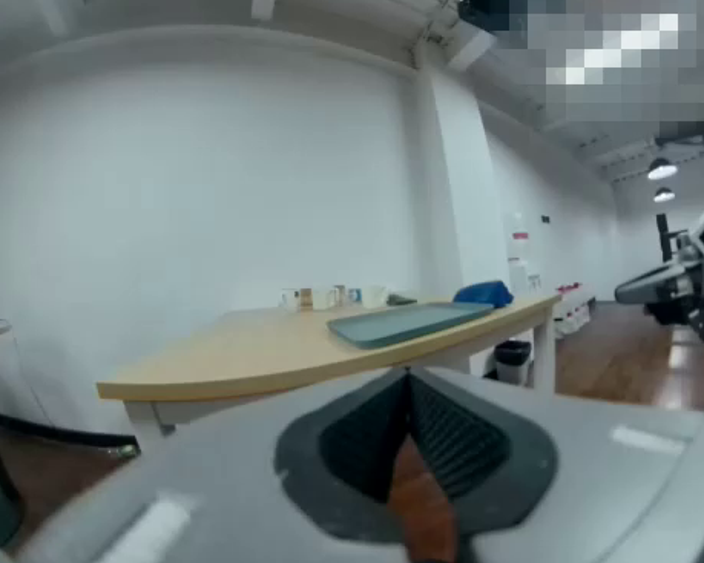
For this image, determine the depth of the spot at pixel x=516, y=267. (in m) about 1.484m
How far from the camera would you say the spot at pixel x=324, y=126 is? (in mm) about 1336mm
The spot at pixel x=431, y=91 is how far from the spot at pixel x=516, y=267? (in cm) about 157.5cm
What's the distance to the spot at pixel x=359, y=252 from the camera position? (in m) about 1.359m
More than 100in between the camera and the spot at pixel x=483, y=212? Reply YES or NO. NO
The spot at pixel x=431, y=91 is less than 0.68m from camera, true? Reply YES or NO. NO
